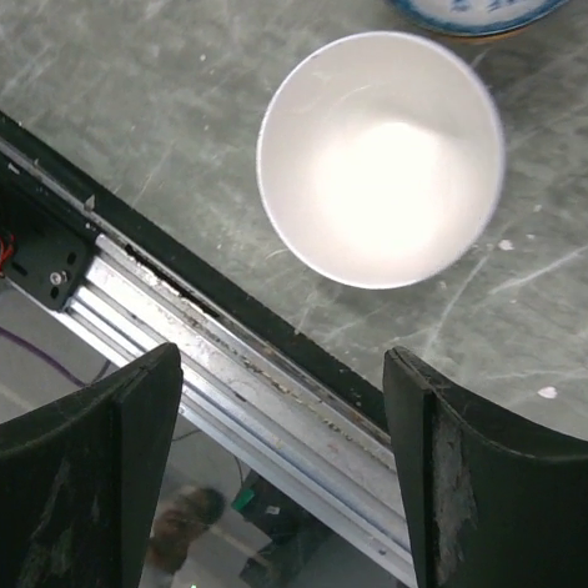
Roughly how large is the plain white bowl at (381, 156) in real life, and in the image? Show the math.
Real size ≈ 11.7 cm
Edges: (380, 31), (380, 289)
Size in pixels = 289 - 31 = 258 px
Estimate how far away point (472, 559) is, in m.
0.079
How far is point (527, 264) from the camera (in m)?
0.314
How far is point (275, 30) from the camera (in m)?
0.310
